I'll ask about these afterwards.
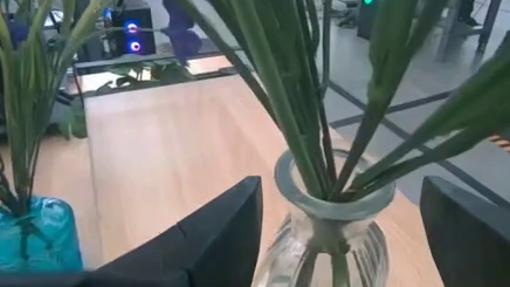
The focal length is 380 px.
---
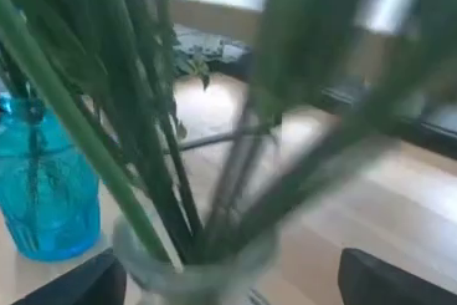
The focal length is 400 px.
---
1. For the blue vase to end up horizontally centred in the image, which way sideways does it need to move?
right
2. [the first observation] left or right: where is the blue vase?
left
